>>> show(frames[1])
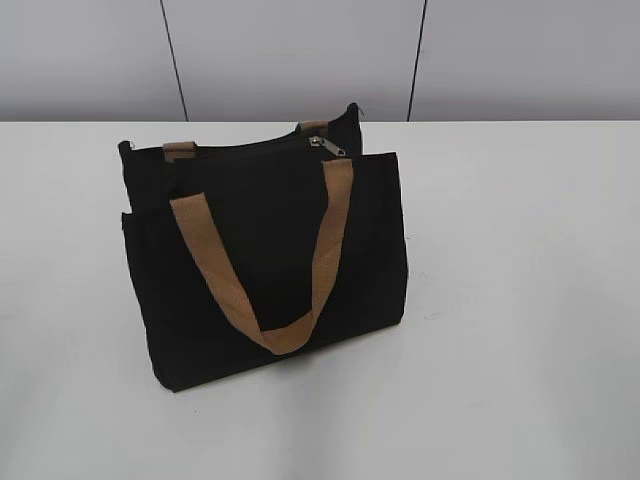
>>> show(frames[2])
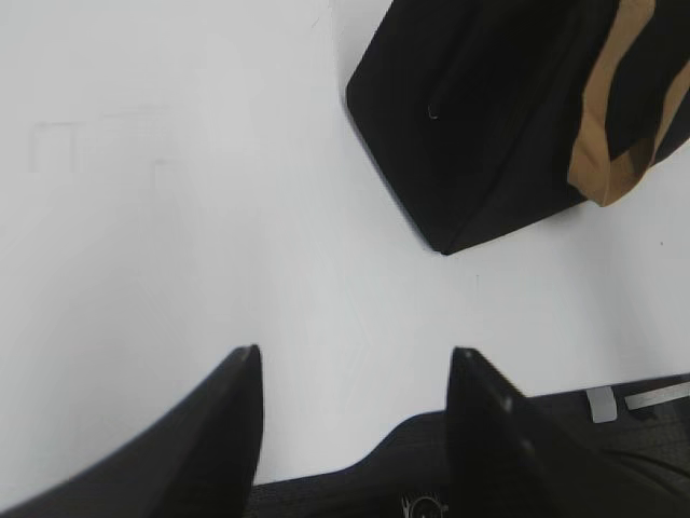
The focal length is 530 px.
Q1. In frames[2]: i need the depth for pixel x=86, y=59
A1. 0.398 metres.

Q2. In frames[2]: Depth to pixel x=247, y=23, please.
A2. 0.447 metres.

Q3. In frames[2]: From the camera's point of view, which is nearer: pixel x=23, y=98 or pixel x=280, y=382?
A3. Pixel x=280, y=382.

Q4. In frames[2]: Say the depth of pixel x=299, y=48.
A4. 0.442 metres.

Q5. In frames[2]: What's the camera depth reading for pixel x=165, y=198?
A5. 0.360 metres.

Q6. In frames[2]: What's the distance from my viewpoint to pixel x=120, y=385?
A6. 0.310 metres.

